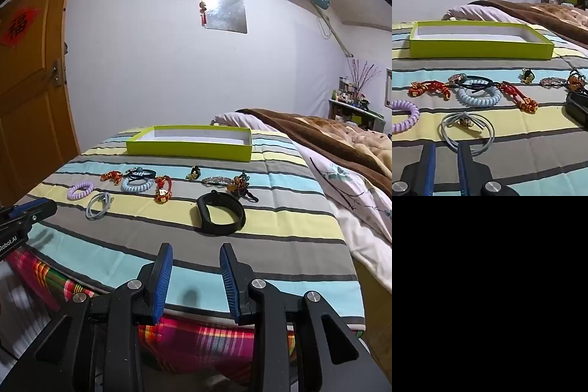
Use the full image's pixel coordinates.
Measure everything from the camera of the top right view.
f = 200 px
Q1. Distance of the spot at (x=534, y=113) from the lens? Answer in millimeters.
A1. 251 millimeters

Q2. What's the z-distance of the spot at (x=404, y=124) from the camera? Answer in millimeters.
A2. 194 millimeters

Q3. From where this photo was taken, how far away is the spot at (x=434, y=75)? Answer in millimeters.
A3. 298 millimeters

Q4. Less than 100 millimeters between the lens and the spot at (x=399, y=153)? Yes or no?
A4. no

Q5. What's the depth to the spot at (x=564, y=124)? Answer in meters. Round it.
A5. 0.24 meters

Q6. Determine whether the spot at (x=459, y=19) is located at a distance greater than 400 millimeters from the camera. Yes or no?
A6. yes

